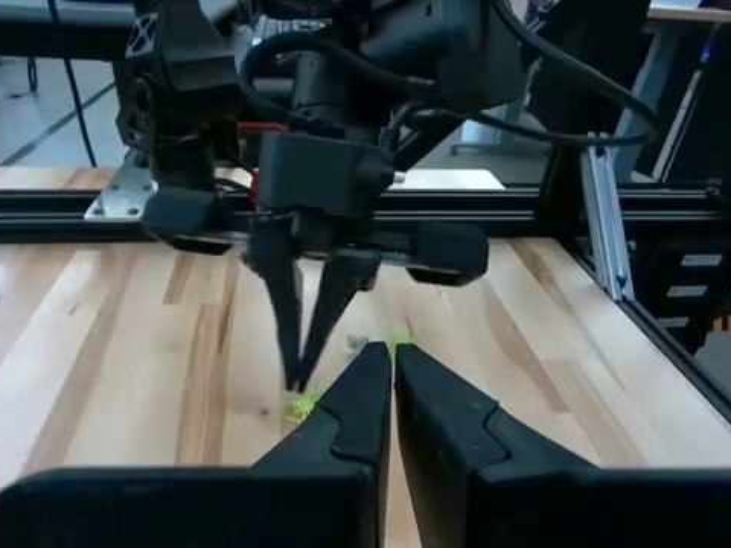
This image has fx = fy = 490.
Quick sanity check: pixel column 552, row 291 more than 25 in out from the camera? no
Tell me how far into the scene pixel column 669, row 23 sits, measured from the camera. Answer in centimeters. 174 cm
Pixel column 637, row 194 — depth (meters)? 0.57 m
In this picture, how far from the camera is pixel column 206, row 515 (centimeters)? 3 cm
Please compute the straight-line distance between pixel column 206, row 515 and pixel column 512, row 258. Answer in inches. 18 in
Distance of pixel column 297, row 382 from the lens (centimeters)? 27 cm
